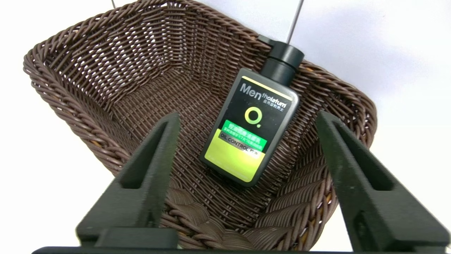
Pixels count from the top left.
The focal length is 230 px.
Question: Is the bottle too wide to go between the gripper's fingers at their full opening of 0.082 metres? True or false?
Answer: false

Question: Considering the location of the bottle seen at <260, 105>, what displacement along the camera's left/right, up/down and forward/back would the green label seen at <243, 135> need to reach it? Use m. Round it.
Answer: 0.02 metres right; 0.03 metres up; 0.01 metres back

